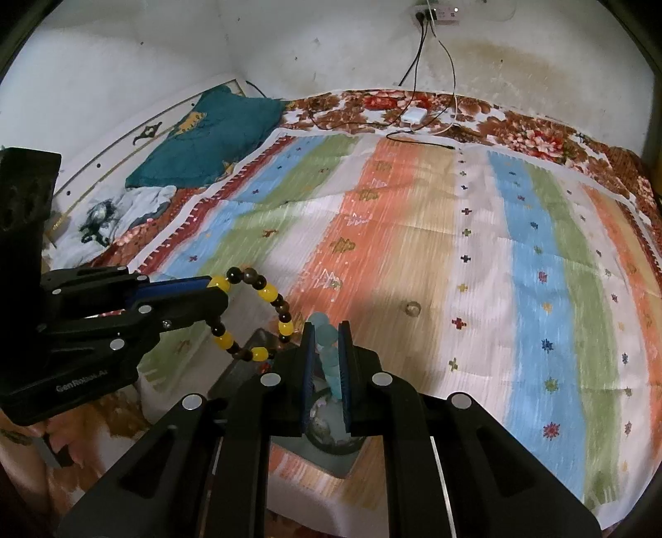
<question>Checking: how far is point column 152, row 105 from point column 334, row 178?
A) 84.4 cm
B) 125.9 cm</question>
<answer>A</answer>
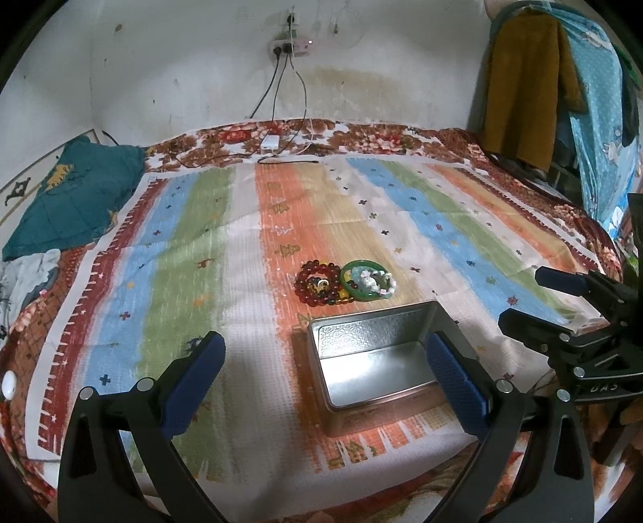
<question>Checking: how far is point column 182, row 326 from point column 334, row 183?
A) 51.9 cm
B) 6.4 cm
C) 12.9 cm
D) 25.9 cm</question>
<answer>A</answer>
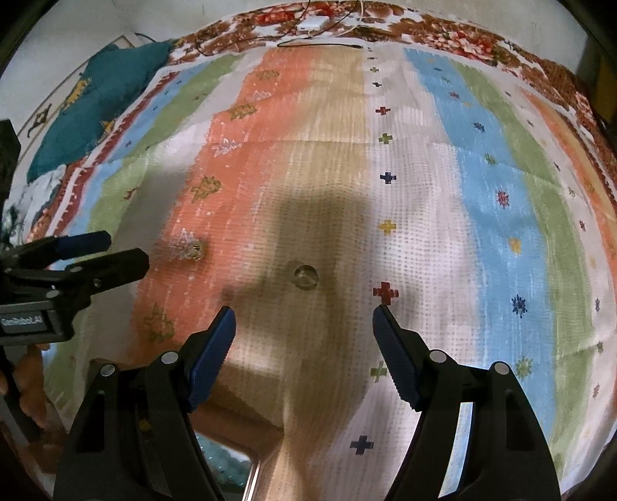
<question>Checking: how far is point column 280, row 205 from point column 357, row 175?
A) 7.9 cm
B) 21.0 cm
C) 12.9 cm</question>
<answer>A</answer>
